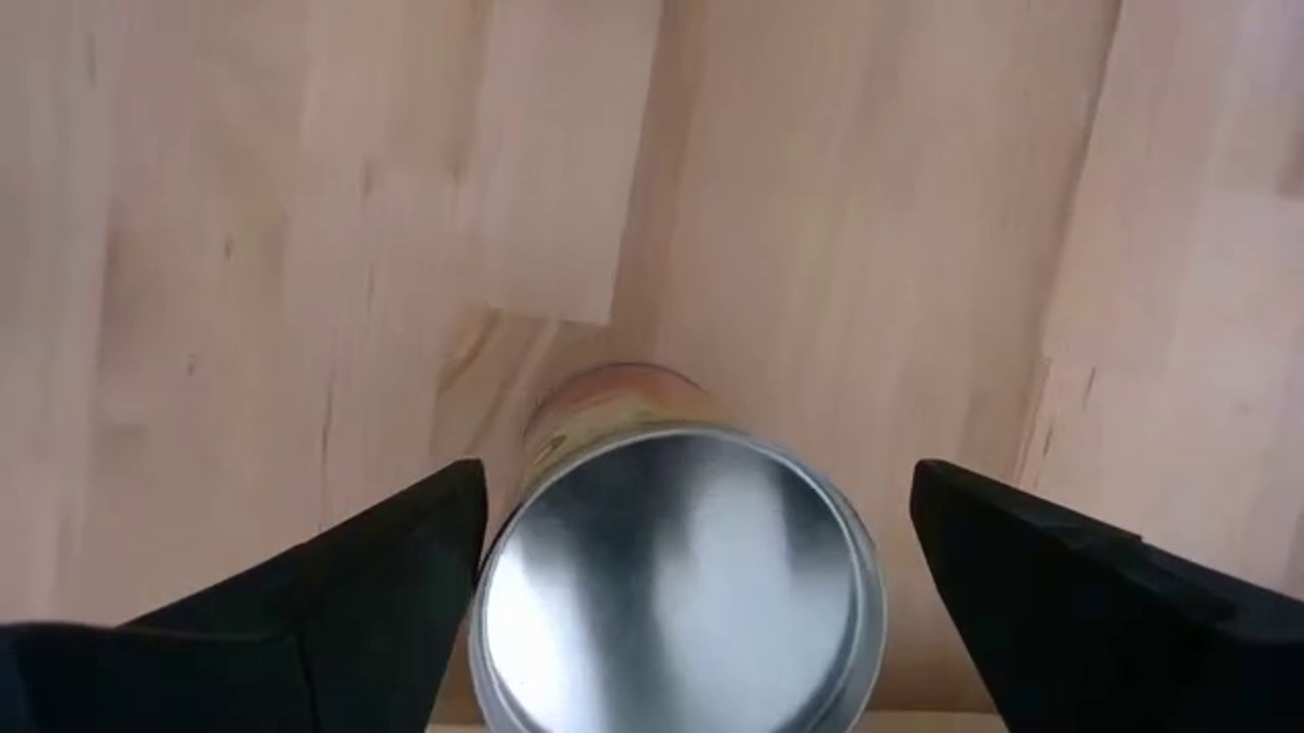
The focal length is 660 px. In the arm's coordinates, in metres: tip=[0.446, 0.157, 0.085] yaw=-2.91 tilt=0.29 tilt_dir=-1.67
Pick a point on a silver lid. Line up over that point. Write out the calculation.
Silver lid: pixel (677, 613)
Going straight down, the gripper lands at: (711, 481)
Offset right in the picture ~ -0.006 m
Offset up in the picture ~ -0.022 m
Picture right, in the arm's axes = (cos(yaw), sin(yaw)) = (cos(-2.91), sin(-2.91)) = (-0.973, -0.230)
Picture up, in the arm's axes = (-sin(yaw), cos(yaw)) = (0.230, -0.973)
Move = offset right * picture right + offset up * picture up = -0.006 * (-0.973, -0.230) + (-0.022) * (0.230, -0.973) = (0.001, 0.023) m
New position = tip + move = (0.446, 0.157) + (0.001, 0.023) = (0.447, 0.180) m
Distance to move = sqrt(0.001**2 + 0.023**2) = 0.023 m
Lined up already (within 0.02 m)? 0.023 >= 0.02, so no
